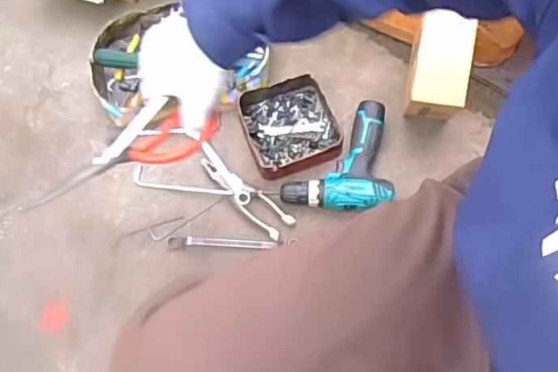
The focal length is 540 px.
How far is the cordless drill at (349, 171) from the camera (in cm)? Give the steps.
Opposite edges: (381, 103), (285, 203)
True size across the view ≈ 24.0 cm
Size in pixels = sqrt((381 - 285)^2 + (203 - 103)^2) = 139 px
Depth = focal length * true size / size in pixels = 540 * 24.0 / 139 = 93.2 cm
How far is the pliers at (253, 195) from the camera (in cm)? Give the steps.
Opposite edges: (202, 144), (293, 226)
True size across the view ≈ 21.3 cm
Size in pixels = sqrt((293 - 202)^2 + (226 - 144)^2) = 122 px
Depth = focal length * true size / size in pixels = 540 * 21.3 / 122 = 94.3 cm
